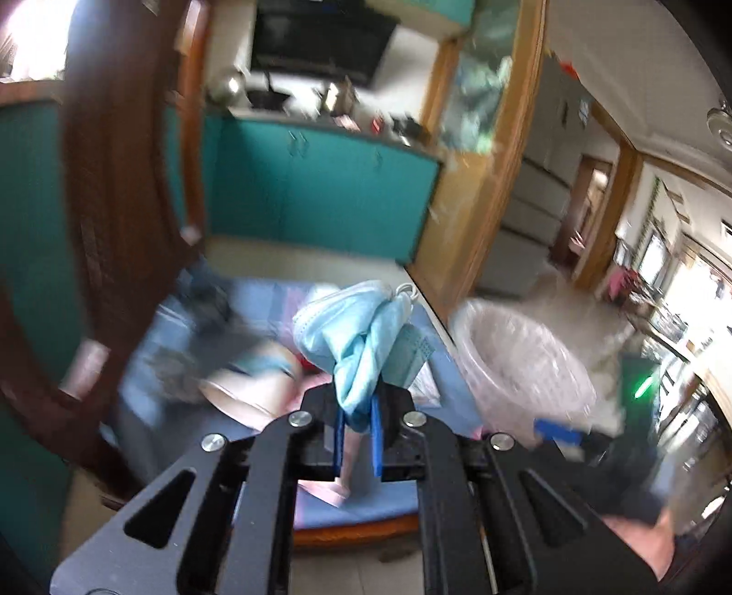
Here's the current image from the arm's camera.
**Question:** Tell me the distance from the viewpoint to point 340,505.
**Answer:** About 7.3 inches.

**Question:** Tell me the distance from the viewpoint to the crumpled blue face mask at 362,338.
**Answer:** About 4.1 inches.

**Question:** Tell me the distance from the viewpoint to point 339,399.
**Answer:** About 3.5 inches.

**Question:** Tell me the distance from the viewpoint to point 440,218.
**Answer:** About 60.3 inches.

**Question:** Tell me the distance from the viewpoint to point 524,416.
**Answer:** About 11.3 inches.

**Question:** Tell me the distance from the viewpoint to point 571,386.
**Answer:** About 15.3 inches.

